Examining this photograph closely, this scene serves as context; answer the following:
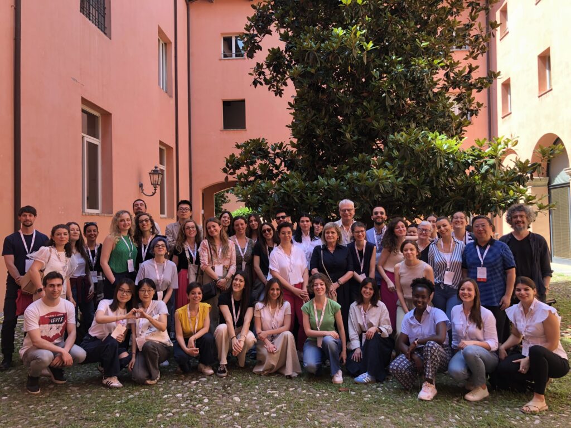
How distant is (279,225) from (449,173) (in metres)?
2.60

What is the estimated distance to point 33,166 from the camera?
8.31 metres

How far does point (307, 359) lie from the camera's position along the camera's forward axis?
5305 mm

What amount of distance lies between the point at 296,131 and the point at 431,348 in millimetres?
4289

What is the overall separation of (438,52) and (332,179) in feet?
9.30

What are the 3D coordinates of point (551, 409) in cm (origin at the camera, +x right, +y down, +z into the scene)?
(225, 166, 436)

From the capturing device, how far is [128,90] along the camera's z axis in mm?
12227

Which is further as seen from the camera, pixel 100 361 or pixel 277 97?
pixel 277 97

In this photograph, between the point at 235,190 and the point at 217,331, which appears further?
the point at 235,190

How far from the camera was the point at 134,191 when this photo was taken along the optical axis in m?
12.4

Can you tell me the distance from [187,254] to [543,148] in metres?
4.81

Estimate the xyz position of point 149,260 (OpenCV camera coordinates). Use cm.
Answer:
(-158, 54, 597)

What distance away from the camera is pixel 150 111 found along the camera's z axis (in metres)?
13.7

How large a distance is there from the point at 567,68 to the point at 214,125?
1094cm

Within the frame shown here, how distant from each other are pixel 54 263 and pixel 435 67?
5857 millimetres

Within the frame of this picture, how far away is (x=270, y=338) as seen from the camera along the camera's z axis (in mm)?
5680

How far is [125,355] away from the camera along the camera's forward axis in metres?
5.23

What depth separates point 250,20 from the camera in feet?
28.5

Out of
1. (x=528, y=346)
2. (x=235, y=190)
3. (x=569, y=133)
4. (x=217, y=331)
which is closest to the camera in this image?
(x=528, y=346)

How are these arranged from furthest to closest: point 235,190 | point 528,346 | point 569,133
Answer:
point 569,133
point 235,190
point 528,346

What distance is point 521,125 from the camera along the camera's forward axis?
682 inches

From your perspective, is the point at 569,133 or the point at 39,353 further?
the point at 569,133

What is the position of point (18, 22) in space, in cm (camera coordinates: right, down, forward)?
(-415, -298, 799)
